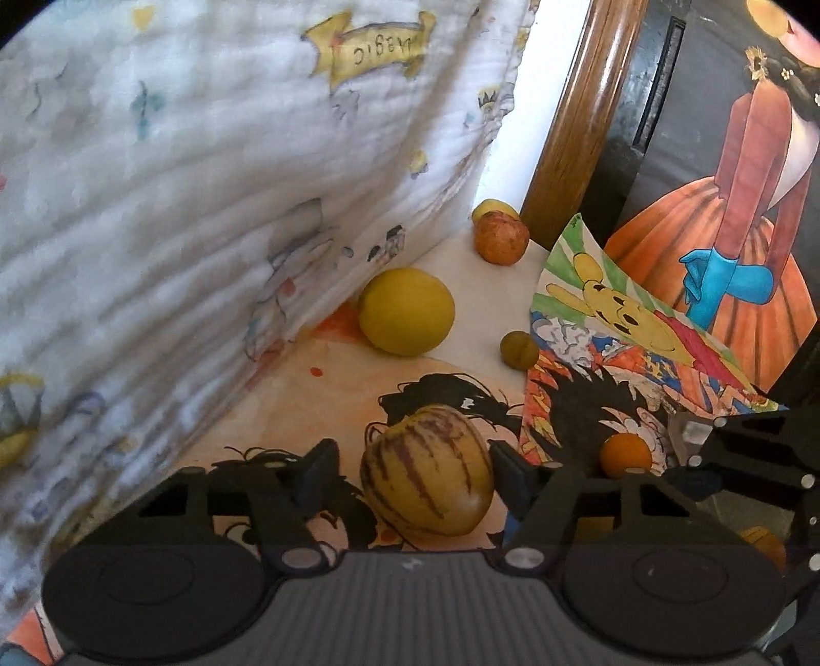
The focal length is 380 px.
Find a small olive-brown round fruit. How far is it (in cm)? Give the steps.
Position in the image: (519, 350)
Endpoints: (504, 336), (533, 364)
Span in pixels = √((533 − 504)² + (364 − 336)²) = 40 px
Physical span ≈ 2.9 cm
Depth = focal length × physical span / span in pixels = 380 × 2.9 / 40 = 27.6 cm
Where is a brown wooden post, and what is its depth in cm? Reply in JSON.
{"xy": [574, 118], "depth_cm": 39.6}
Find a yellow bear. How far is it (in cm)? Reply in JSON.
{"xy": [615, 303], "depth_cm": 44.0}
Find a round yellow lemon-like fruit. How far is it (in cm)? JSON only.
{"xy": [406, 311], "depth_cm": 21.4}
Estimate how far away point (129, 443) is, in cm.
7.5
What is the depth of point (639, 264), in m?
0.65
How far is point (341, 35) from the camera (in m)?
0.07
